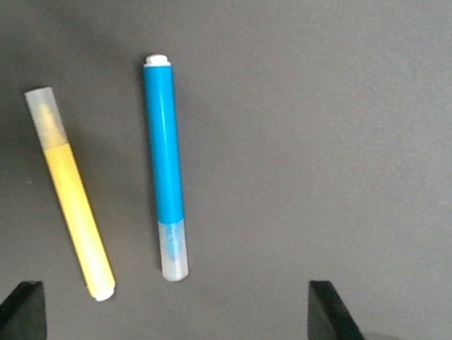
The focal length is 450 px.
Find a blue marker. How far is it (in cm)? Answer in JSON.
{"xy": [159, 71], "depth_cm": 25.3}
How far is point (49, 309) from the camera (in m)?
0.288
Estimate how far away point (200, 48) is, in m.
0.263
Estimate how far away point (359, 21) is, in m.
0.259
